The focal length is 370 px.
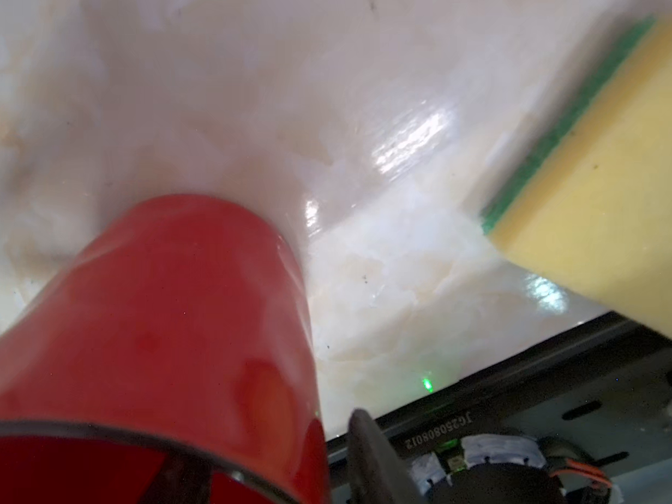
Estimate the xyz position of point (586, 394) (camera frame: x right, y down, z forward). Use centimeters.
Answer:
(10.4, 5.6, 17.8)

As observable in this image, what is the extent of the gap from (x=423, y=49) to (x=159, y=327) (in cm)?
10.2

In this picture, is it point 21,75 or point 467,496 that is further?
point 467,496

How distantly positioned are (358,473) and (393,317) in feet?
0.246

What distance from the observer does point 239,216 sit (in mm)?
123

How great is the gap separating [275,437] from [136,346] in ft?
0.095

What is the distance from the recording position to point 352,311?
0.519 feet

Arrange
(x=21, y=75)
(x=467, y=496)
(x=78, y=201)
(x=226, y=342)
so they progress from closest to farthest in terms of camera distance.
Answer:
1. (x=226, y=342)
2. (x=21, y=75)
3. (x=78, y=201)
4. (x=467, y=496)

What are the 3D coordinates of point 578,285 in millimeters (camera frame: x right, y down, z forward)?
(78, 10, 136)

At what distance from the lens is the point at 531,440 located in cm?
18.6

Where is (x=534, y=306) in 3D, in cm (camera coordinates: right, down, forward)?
(7.9, 2.0, 16.6)

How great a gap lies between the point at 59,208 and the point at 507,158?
160mm

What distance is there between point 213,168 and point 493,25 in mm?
95

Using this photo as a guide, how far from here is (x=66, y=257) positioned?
131mm

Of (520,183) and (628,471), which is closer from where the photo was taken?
(520,183)

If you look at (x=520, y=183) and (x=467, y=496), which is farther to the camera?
(x=467, y=496)

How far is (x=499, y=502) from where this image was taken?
0.181m

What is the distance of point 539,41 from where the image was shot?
0.114 m

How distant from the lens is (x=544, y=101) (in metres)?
0.124

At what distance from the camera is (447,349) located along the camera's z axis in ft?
0.567

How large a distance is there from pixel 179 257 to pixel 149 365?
33 millimetres

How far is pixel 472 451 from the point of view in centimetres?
18.7

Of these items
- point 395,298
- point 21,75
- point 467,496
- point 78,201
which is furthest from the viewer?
point 467,496
